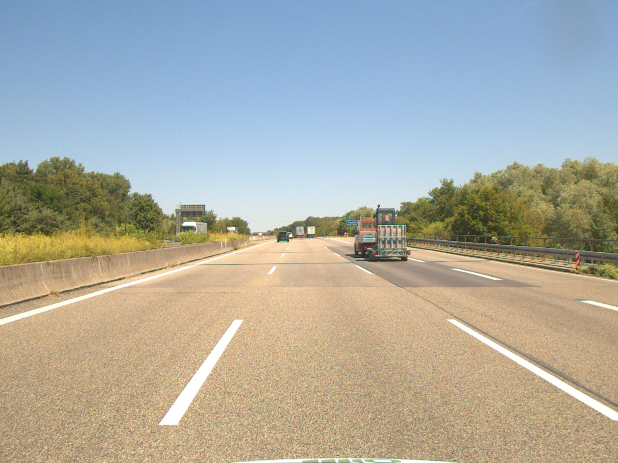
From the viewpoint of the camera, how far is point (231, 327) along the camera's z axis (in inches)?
403

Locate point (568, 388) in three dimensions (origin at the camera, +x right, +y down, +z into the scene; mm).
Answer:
(2583, 1492, 6168)

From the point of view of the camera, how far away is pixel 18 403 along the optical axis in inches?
222

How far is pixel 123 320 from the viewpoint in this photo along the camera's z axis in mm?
11224

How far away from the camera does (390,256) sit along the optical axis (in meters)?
31.8

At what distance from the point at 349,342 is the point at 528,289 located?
31.4ft

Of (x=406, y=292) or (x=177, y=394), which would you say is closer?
(x=177, y=394)

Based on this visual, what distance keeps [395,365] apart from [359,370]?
0.53 m

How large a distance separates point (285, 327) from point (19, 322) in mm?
4600

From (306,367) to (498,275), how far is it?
16.2 metres

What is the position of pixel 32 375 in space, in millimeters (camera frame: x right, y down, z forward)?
(-2994, 1485, 6817)

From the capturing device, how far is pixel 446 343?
28.6 feet

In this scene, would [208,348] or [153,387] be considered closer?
[153,387]

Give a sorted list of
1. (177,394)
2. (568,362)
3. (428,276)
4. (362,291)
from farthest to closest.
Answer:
(428,276)
(362,291)
(568,362)
(177,394)

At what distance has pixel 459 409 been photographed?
549 centimetres

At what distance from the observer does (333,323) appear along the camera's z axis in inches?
417

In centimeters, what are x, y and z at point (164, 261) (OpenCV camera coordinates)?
(-631, 124, 2734)

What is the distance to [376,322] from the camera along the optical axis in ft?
35.1

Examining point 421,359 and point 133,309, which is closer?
point 421,359

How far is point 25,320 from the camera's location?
11033 millimetres

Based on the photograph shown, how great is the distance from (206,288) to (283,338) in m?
8.52

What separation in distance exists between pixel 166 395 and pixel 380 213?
2745 centimetres

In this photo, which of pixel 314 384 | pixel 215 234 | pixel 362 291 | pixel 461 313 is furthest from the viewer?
pixel 215 234
